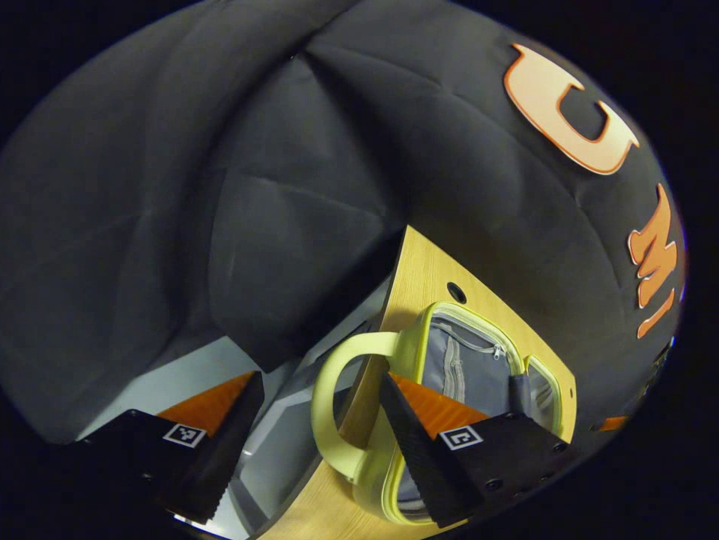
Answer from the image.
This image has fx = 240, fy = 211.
What's the distance from my viewpoint to the spot at (355, 443)? Use cm. Answer: ~14.9 centimeters
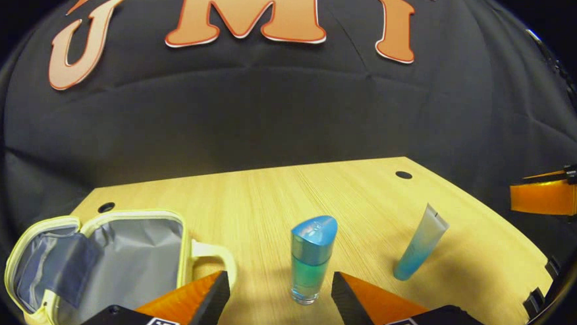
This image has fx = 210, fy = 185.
What's the distance from my viewpoint to the spot at (431, 299)? Use cm. Answer: ~18.4 centimeters
